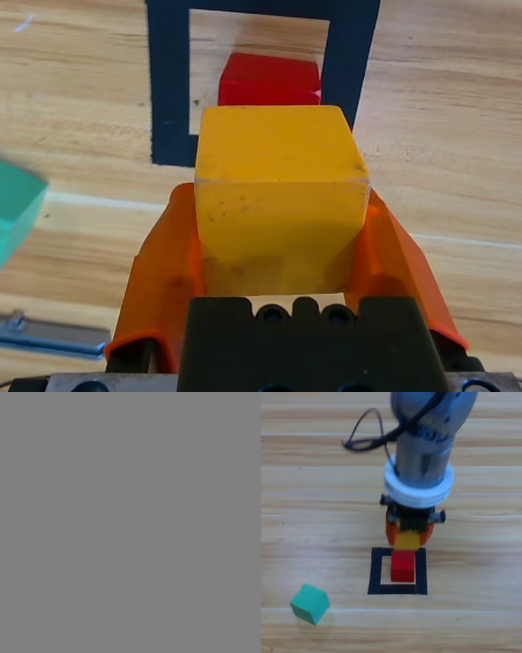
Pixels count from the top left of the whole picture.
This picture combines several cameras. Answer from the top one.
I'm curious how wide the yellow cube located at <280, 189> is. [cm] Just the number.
4.3

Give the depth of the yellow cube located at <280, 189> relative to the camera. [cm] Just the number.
10.8

